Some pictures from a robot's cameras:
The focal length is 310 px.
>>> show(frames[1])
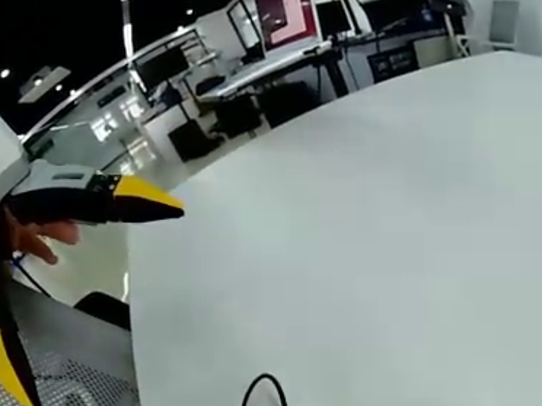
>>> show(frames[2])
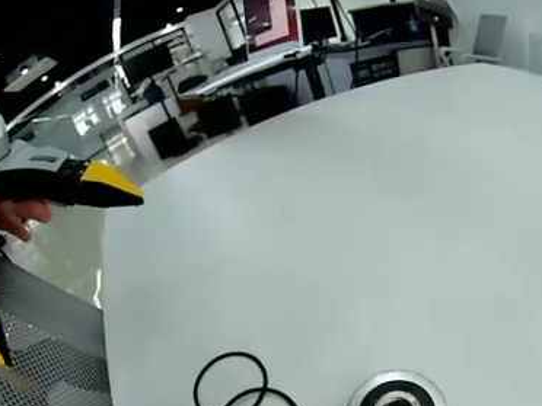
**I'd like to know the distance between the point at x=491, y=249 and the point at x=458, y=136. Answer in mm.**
211 millimeters

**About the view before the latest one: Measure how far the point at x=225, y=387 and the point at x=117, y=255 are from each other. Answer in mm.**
2596 millimeters

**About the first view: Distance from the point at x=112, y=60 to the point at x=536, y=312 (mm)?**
5917 millimeters

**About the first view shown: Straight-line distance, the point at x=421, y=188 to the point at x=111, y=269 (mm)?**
2480 millimeters

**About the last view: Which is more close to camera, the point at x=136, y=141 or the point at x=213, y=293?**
the point at x=213, y=293

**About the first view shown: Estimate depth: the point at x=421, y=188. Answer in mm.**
240 millimeters

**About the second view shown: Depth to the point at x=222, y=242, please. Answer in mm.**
264 millimeters

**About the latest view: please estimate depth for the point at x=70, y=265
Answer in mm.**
2170 millimeters

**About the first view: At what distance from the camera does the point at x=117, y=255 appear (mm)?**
2385 millimeters

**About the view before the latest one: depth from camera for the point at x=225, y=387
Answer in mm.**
152 millimeters

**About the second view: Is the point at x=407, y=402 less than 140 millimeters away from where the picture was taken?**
yes

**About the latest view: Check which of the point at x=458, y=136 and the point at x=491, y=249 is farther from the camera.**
the point at x=458, y=136

